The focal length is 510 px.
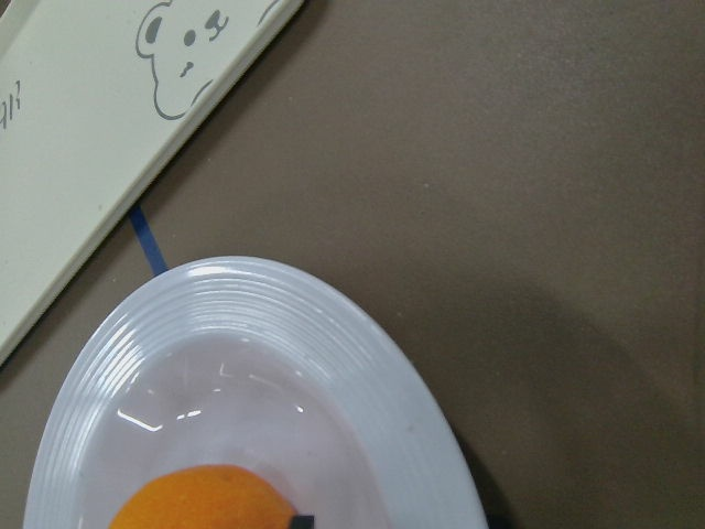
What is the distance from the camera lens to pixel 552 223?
159 mm

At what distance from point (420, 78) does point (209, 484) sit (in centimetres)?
16.4

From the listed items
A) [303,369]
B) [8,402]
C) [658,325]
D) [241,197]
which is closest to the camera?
[658,325]

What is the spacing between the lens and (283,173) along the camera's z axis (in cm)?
22.1

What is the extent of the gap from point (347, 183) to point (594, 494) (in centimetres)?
13.4

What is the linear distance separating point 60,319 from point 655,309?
0.30m

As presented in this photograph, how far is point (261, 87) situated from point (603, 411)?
0.627 feet

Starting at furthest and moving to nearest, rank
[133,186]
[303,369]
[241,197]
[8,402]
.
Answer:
[8,402], [133,186], [241,197], [303,369]

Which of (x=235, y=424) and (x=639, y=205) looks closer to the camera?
(x=639, y=205)

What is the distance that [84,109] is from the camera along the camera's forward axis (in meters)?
0.31

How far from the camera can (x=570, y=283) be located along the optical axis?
0.502 feet

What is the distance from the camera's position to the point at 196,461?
0.20 m

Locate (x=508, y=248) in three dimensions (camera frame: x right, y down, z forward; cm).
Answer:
(5.0, -0.5, 16.5)

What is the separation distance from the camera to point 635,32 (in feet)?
0.51

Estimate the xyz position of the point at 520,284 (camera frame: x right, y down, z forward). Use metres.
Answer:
(0.053, 0.007, 0.161)

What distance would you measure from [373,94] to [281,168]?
5.1 cm

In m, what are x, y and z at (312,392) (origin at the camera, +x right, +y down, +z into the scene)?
(-0.014, 0.044, 0.171)

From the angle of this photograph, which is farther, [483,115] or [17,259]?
[17,259]

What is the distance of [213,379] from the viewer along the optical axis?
199 millimetres

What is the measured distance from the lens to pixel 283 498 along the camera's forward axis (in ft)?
0.57

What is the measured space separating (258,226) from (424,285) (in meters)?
0.09

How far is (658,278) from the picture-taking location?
14.2 cm

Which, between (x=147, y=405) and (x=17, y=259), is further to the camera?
(x=17, y=259)
